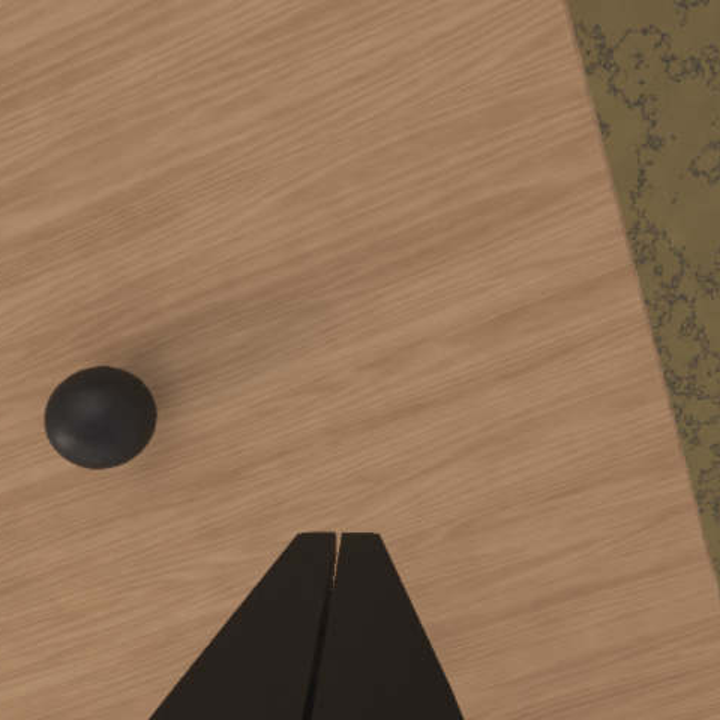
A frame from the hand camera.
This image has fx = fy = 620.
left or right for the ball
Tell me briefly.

To line up with the ball, the gripper must shift left.

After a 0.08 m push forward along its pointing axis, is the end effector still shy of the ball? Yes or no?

yes

